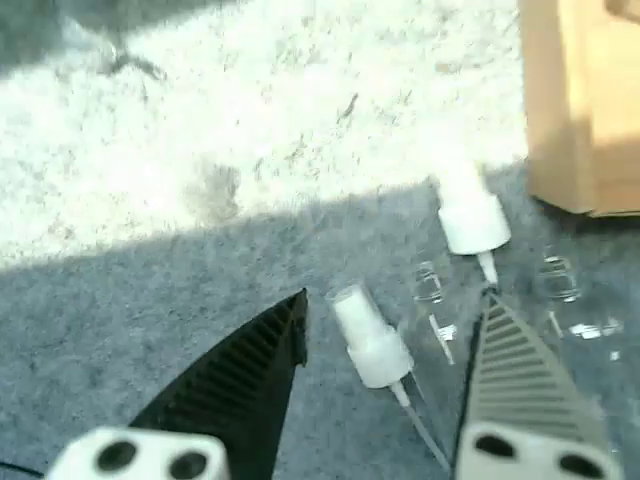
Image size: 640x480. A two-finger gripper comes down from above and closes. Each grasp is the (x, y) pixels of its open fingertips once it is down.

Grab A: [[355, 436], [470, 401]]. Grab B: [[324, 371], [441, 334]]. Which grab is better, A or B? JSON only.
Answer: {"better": "B", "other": "misses"}

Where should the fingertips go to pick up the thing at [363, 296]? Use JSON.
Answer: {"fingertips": [[323, 347], [416, 308]]}

